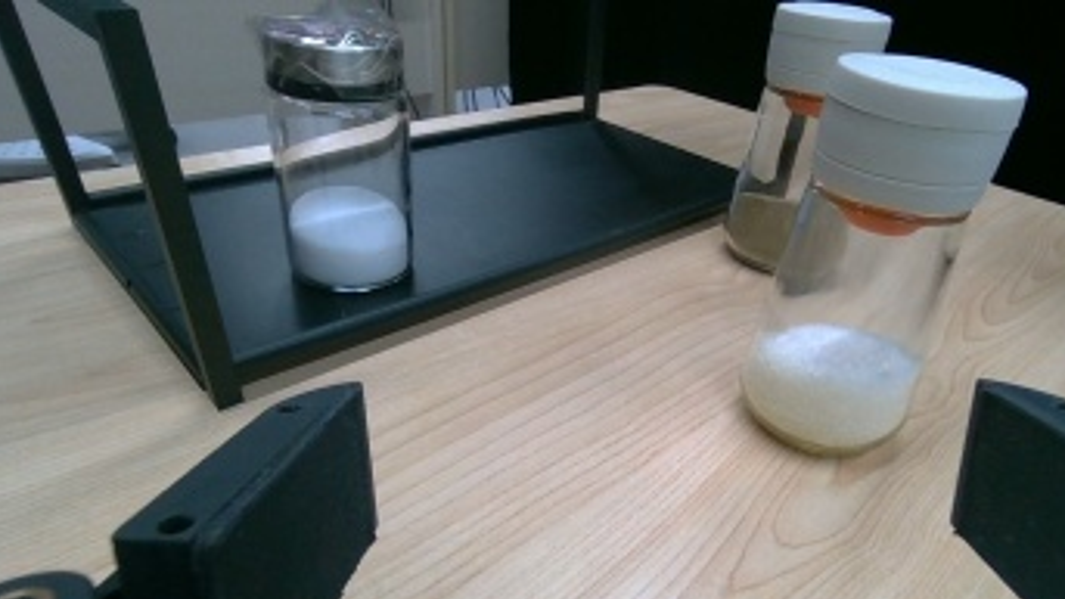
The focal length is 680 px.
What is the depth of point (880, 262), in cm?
22.0
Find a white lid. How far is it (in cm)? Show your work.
Position in the image: (821, 45)
Opposite edges: (768, 48), (883, 48)
Size in pixels = 883 − 768 = 115 px
Real size ≈ 5.4 cm
Depth = focal length × real size ÷ size in pixels = 680 × 5.4 ÷ 115 = 31.9 cm
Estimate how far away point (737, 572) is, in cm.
20.9
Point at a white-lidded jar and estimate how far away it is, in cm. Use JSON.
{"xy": [920, 116], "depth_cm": 18.9}
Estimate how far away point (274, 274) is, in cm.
32.7
